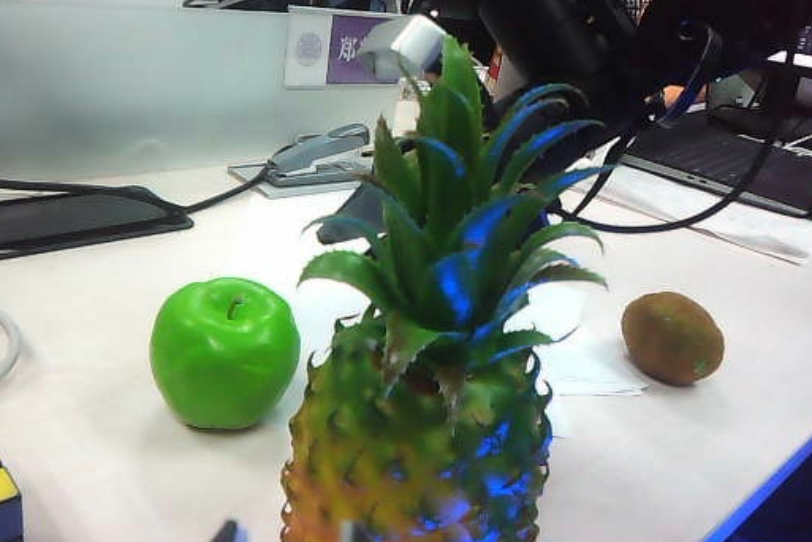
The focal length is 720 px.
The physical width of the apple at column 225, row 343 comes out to 76mm.
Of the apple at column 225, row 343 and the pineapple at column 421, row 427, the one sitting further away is the apple.
